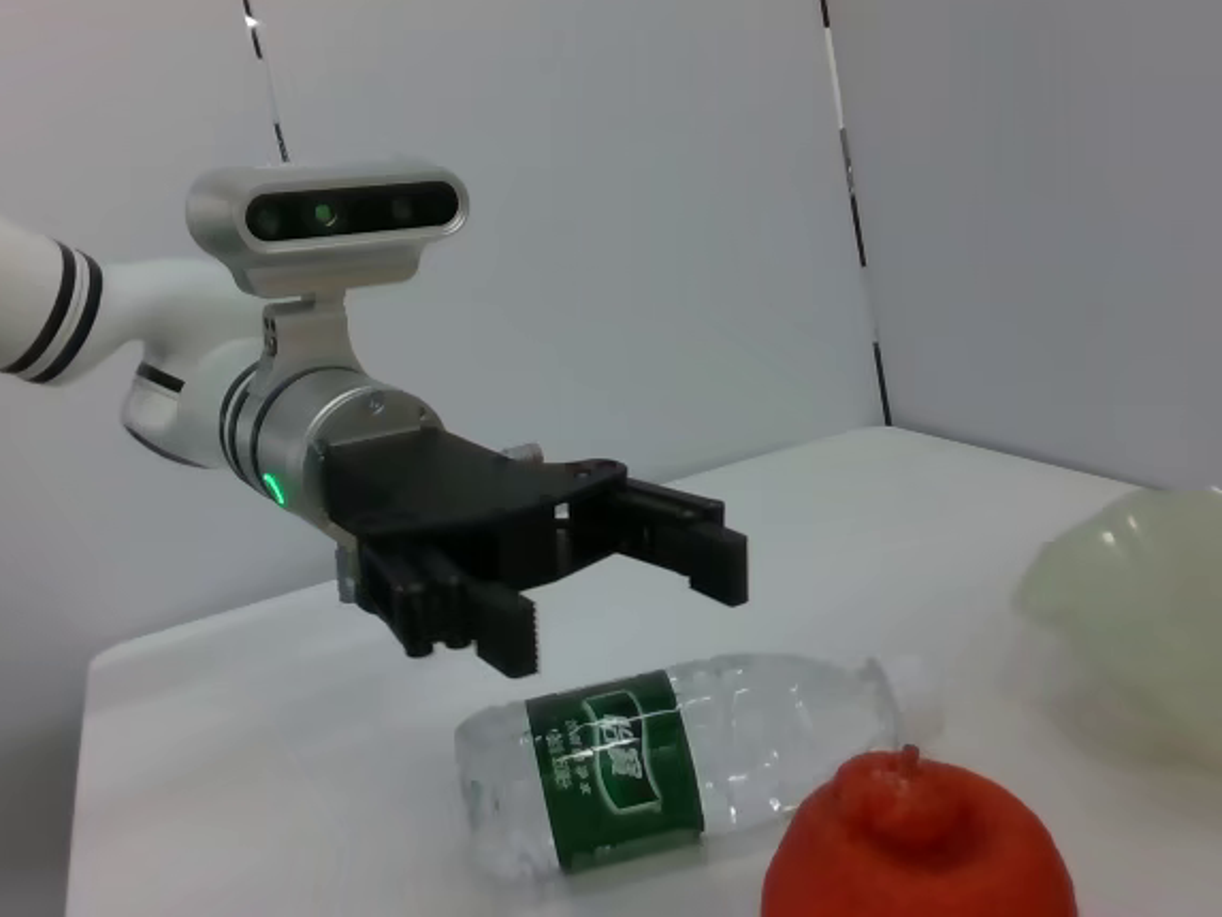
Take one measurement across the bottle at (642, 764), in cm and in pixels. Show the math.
True size ≈ 20.6 cm
Opposite edges: (465, 805), (935, 697)
Apparent size = √((935 - 465)² + (805 - 697)²) = 482 px
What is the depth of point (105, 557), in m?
0.858
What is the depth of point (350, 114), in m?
0.851
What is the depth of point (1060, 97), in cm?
72.8
